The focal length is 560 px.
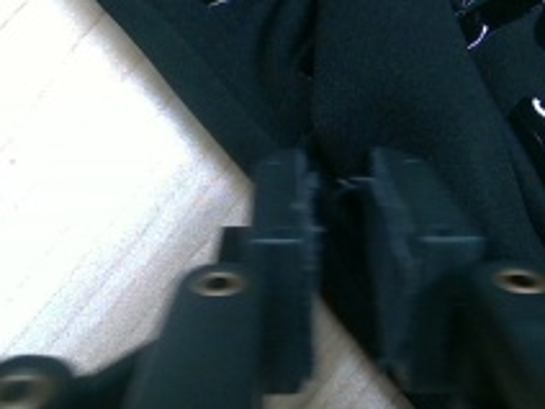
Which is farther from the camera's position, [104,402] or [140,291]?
[140,291]

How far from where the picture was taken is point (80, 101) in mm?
119

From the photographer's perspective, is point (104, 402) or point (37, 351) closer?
point (104, 402)

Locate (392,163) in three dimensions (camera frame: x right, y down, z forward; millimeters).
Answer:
(21, -7, 97)

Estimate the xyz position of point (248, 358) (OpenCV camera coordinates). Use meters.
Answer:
(-0.003, 0.017, 0.061)

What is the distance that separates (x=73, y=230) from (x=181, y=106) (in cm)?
3.2

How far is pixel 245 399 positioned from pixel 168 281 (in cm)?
5.4

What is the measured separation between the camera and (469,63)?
0.358ft

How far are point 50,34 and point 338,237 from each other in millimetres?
79

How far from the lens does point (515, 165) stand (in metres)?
0.104

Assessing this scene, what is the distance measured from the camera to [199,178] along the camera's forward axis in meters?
0.115

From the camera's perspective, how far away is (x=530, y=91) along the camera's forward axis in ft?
0.361

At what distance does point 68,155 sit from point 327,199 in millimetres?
54

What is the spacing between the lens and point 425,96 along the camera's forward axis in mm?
105

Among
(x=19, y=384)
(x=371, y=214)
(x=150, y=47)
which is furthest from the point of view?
(x=150, y=47)

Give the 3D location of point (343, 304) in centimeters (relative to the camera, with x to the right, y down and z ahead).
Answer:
(1.2, 1.7, 9.4)

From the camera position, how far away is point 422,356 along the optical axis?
0.255 feet

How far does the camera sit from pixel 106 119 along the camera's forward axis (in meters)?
0.118

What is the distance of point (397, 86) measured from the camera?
105mm

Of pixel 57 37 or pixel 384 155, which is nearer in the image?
pixel 384 155

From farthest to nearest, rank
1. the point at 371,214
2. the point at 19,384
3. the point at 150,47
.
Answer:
the point at 150,47 > the point at 371,214 > the point at 19,384

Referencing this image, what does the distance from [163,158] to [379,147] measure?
44 mm
